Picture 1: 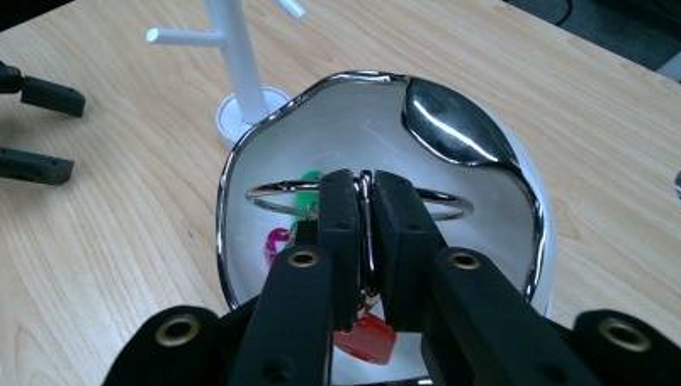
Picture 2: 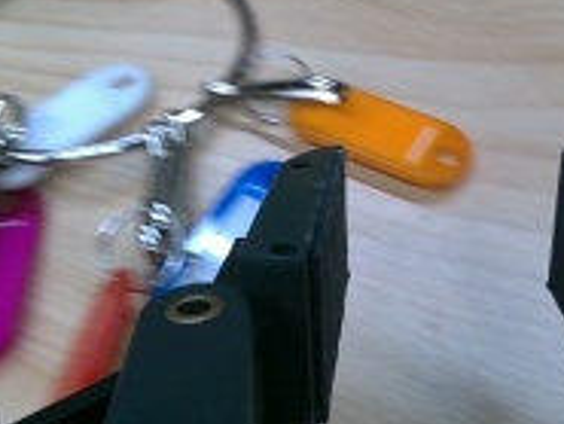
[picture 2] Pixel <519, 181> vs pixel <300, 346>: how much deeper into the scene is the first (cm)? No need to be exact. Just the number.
8
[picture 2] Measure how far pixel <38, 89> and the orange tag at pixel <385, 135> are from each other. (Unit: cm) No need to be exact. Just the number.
10
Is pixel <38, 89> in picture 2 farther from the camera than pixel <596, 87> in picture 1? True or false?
False
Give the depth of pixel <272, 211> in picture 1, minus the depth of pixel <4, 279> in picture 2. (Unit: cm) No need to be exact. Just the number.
3
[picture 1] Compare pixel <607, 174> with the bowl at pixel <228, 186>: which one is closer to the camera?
bowl at pixel <228, 186>
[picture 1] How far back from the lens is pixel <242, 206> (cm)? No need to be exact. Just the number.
17
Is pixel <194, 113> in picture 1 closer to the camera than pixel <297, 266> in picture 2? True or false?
False
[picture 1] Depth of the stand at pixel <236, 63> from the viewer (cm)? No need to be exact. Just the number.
22
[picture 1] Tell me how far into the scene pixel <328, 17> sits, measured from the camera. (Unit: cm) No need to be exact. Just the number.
35
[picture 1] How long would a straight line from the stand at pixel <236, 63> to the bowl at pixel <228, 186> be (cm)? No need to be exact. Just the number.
10
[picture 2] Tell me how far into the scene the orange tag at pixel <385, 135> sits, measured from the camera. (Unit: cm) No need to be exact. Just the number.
16
